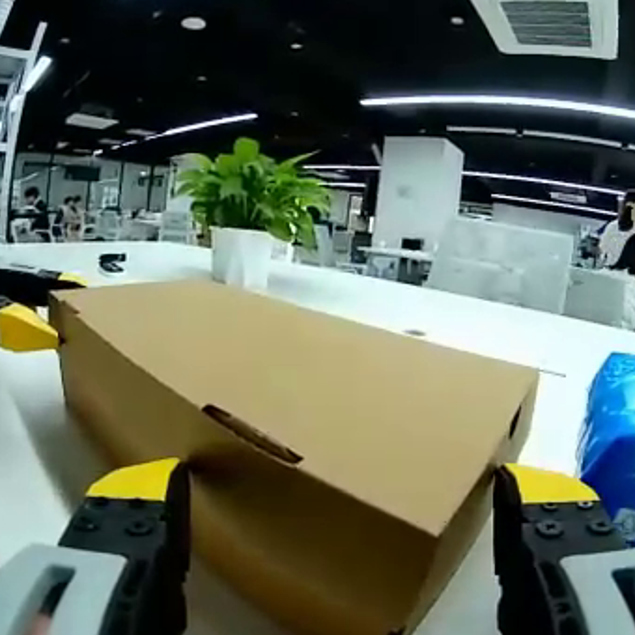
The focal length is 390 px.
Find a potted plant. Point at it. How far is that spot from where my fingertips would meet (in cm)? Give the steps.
Where the fingertips would meet: at (362, 451), depth ≈ 12.8 cm
Potted plant: at (253, 198), depth ≈ 82.2 cm
Ahead = object depth - fingertip depth = 82.2 - 12.8 = 69.4 cm
Right of the fingertips ≈ -17.6 cm
Down from the fingertips ≈ -25.4 cm
Straight-line distance = sqrt(ahead^2 + right^2 + down^2) = sqrt(69.4^2 + (-17.6)^2 + (-25.4)^2) = 76.0 cm
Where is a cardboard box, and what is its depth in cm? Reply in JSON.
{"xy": [340, 443], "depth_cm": 10.6}
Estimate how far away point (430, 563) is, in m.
0.073
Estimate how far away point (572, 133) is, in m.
4.107
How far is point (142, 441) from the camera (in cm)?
15.0
